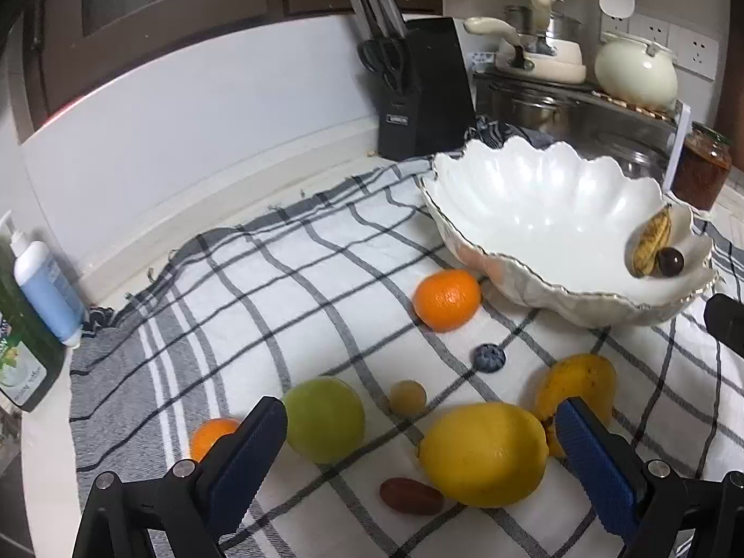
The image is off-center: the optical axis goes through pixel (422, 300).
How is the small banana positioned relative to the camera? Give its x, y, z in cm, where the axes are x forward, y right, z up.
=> (26.2, 22.7, 6.2)
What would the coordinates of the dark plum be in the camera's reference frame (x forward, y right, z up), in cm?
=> (24.2, 23.3, 4.2)
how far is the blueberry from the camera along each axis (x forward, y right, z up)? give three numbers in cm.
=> (21.3, 4.6, -3.4)
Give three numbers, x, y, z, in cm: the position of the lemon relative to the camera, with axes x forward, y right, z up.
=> (13.3, 2.8, -6.5)
